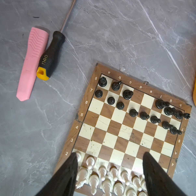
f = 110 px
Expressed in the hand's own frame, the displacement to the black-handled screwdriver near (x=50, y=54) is 12 centimetres to the left, 6 centimetres up and 17 centimetres forward.
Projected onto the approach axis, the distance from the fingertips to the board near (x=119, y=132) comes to 11 centimetres.
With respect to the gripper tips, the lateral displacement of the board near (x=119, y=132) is 2 centimetres to the right.
